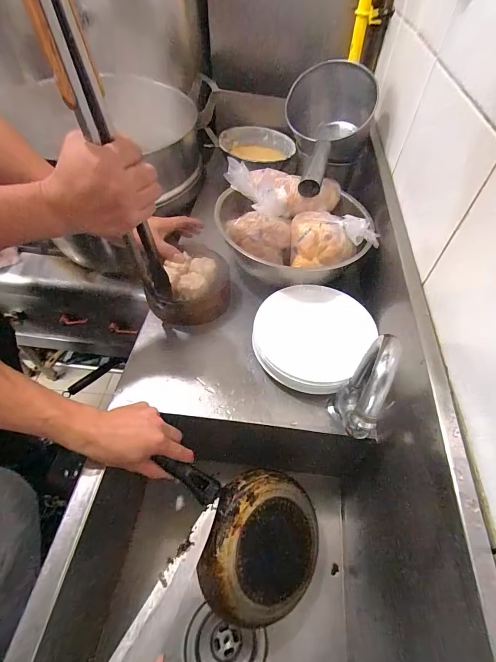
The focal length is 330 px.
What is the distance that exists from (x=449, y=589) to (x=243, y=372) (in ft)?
1.374

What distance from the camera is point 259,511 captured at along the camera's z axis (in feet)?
1.532

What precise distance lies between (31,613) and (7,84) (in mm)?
1095

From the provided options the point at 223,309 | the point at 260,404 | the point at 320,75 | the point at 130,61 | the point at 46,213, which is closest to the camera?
the point at 46,213

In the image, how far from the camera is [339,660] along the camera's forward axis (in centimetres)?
45.3

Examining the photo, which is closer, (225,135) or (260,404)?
(260,404)

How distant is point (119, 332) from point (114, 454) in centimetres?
56.7

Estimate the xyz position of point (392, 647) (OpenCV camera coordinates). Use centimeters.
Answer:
(19.7, 42.9, 43.4)

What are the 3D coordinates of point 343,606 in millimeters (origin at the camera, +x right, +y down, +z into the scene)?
(146, 419, 494)

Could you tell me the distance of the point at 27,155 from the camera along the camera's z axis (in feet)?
1.588

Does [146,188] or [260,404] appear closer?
[146,188]

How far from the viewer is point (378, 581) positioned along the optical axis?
491 millimetres

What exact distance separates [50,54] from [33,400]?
328 mm

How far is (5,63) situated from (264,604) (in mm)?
1212

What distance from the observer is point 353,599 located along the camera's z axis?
49.3 centimetres

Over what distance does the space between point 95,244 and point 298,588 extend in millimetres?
763

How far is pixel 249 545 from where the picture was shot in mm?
448

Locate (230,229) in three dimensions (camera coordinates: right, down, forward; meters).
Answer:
(-0.029, -0.175, 0.574)

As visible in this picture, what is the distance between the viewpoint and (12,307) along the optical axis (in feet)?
3.028

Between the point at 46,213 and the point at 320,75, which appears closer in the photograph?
the point at 46,213

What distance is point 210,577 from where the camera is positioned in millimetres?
425

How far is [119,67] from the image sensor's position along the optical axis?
0.795m

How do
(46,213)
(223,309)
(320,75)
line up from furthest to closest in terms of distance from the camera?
(320,75)
(223,309)
(46,213)
